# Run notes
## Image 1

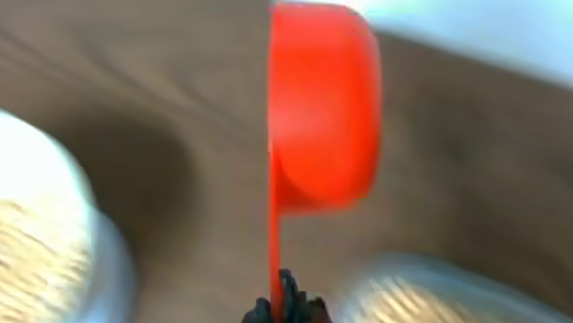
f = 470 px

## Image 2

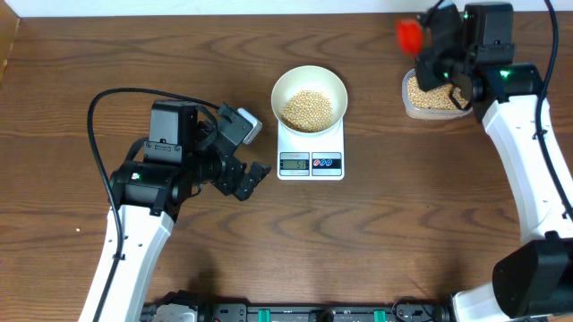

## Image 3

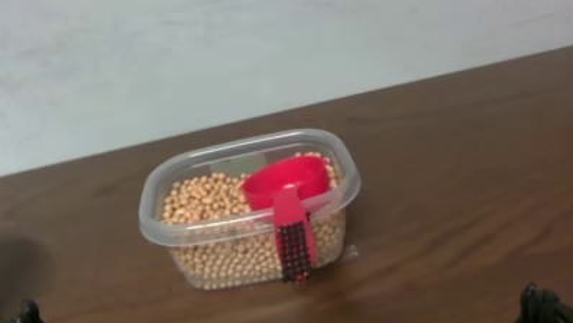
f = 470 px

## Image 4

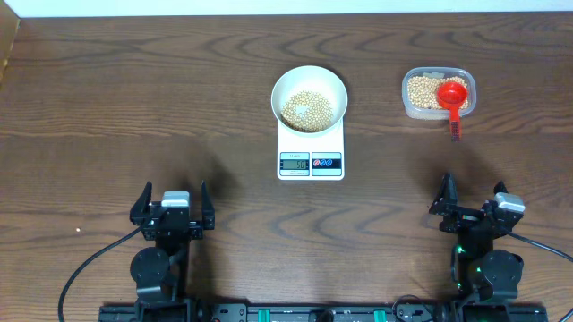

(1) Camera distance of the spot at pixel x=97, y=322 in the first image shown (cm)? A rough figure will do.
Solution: 30 centimeters.
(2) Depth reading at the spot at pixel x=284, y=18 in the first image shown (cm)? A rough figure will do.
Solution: 12 centimeters.
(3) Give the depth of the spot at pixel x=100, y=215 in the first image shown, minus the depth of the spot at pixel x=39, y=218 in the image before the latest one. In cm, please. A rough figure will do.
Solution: -15 centimeters.
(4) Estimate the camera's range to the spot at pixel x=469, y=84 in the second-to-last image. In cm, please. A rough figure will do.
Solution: 61 centimeters.
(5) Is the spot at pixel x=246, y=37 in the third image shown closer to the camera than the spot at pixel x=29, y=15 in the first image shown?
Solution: No.
